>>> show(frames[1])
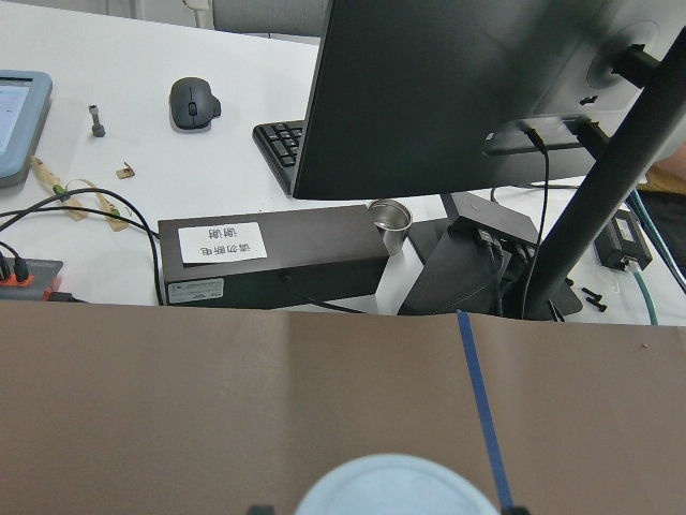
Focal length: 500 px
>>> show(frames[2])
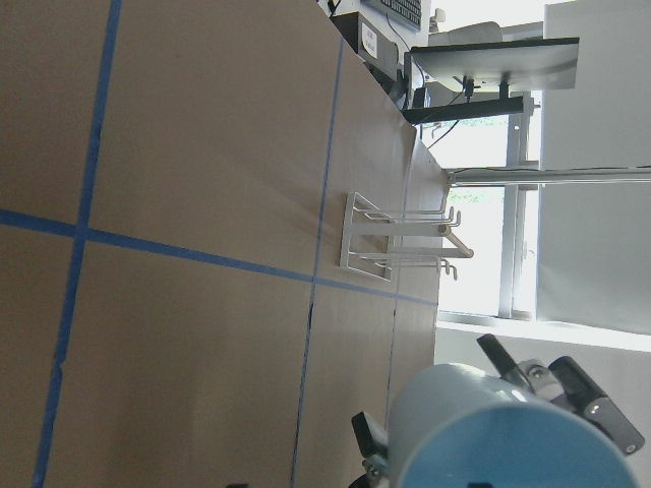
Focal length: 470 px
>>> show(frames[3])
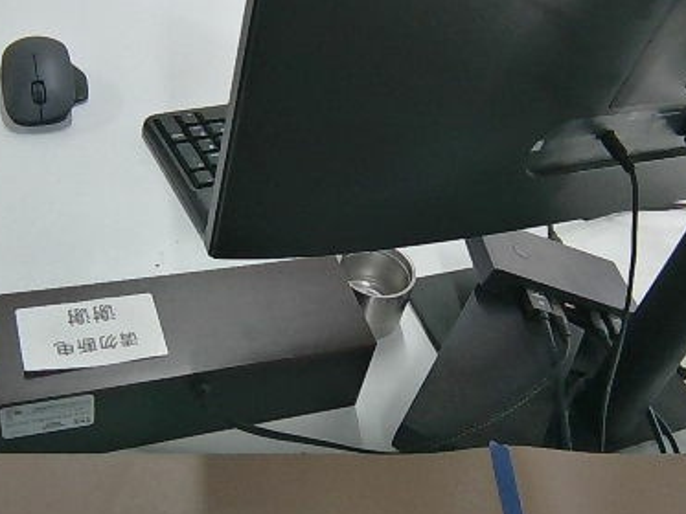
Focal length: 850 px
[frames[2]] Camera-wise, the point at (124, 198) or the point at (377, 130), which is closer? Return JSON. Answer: {"value": "point at (124, 198)"}
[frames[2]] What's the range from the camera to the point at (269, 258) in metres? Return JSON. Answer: {"value_m": 0.611}
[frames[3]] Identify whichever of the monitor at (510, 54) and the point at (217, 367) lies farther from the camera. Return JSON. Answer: {"value": "point at (217, 367)"}
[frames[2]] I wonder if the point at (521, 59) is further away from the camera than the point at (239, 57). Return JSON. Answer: {"value": true}
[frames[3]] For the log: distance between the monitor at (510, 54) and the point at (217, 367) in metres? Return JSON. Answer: {"value_m": 0.237}
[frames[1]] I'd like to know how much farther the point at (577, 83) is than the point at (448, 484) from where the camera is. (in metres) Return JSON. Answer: {"value_m": 0.243}
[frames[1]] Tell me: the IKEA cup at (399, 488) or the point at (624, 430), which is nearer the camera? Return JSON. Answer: {"value": "IKEA cup at (399, 488)"}
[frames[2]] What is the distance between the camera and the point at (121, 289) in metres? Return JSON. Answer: {"value_m": 0.409}
